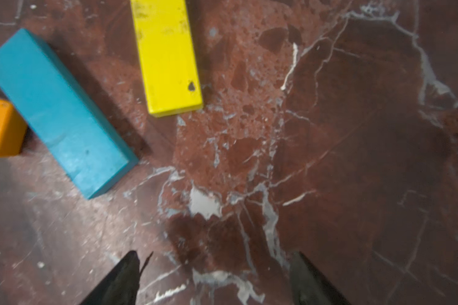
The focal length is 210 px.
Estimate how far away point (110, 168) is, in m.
0.107
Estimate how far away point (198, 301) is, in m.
0.116
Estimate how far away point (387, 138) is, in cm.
12.0
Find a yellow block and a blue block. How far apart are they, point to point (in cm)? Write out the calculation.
Yellow block: at (158, 7), depth ≈ 11.2 cm
Blue block: at (64, 117), depth ≈ 11.0 cm
Gap across the image ≈ 7.5 cm
Depth gap = 11.2 − 11.0 = 0.2 cm
Distance = √(gap across the image² + depth gap²) = √(7.5² + 0.2²) = 7.5 cm
